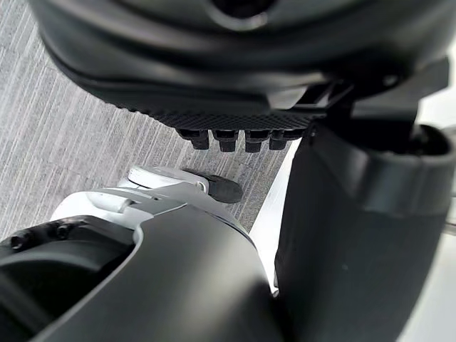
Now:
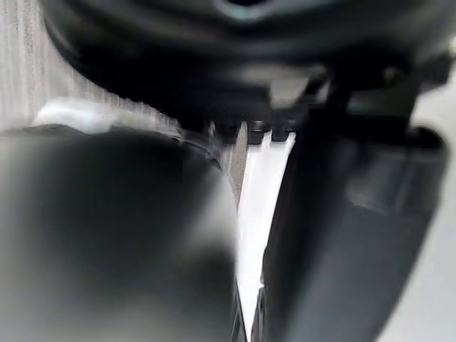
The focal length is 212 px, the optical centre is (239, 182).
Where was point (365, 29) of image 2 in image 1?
on the gripper
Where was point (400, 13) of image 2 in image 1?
on the gripper
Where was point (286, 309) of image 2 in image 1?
on the gripper
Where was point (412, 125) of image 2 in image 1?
on the gripper
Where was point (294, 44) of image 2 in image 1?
on the gripper
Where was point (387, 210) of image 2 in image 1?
on the gripper
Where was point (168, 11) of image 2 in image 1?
on the gripper
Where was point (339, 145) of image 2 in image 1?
on the gripper
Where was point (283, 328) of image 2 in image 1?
on the gripper
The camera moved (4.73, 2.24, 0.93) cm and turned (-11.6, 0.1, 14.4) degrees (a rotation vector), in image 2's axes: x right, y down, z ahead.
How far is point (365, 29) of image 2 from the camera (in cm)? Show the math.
Match in image 1: it moves with the camera, so can't triangulate
Depth by eye ≈ 4.2 cm
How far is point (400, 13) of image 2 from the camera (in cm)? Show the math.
Match in image 1: it moves with the camera, so can't triangulate
Depth by eye ≈ 3.8 cm
